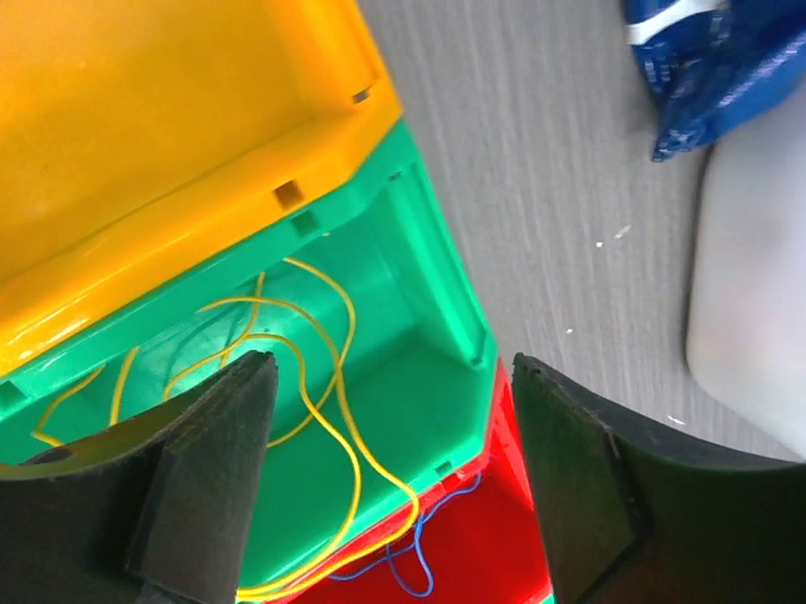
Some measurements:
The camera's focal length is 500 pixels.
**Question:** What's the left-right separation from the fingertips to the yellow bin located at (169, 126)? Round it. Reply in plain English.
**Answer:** The lateral move that lines the hand up with the yellow bin located at (169, 126) is 8 cm to the left.

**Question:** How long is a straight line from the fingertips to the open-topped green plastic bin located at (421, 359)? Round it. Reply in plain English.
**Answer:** Straight-line range from the fingertips to the open-topped green plastic bin located at (421, 359): 9 cm.

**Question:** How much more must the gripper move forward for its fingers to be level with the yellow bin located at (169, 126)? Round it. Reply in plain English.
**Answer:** Only counting the approach direction, the yellow bin located at (169, 126) is forward of the fingertip plane by 9 cm.

